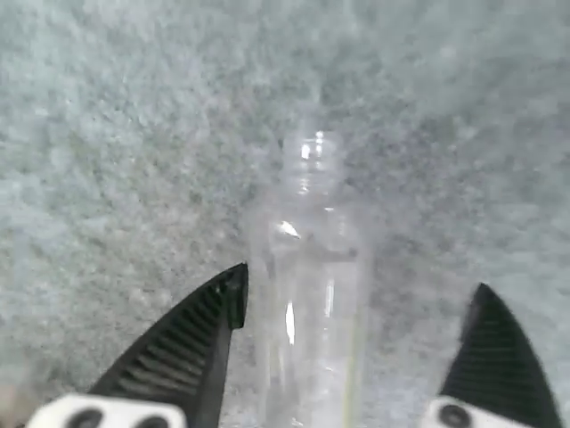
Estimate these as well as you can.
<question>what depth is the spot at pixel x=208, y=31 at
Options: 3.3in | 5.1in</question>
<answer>5.1in</answer>
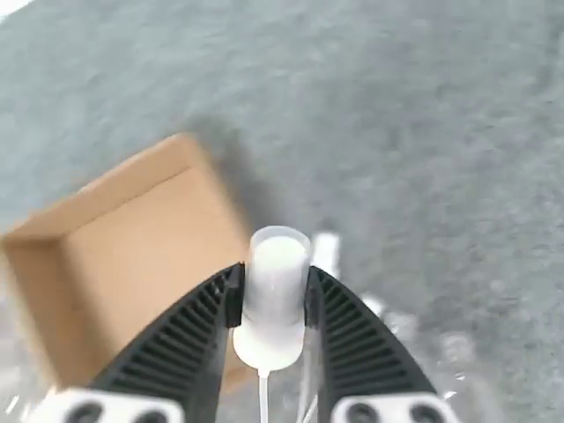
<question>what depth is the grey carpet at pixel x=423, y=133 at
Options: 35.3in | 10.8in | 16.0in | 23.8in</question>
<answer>10.8in</answer>
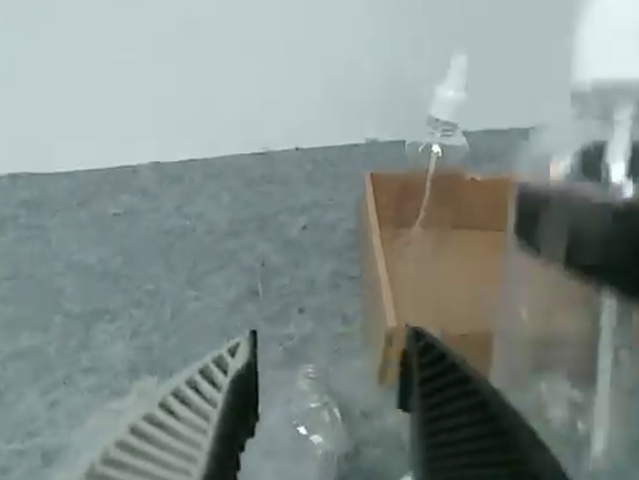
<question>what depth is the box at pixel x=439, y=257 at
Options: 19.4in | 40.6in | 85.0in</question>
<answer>19.4in</answer>
